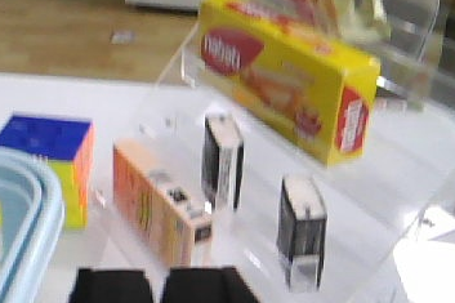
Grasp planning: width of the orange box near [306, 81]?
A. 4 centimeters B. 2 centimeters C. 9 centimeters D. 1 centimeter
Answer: C.
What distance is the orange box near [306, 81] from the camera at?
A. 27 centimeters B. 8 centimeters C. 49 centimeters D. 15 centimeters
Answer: C.
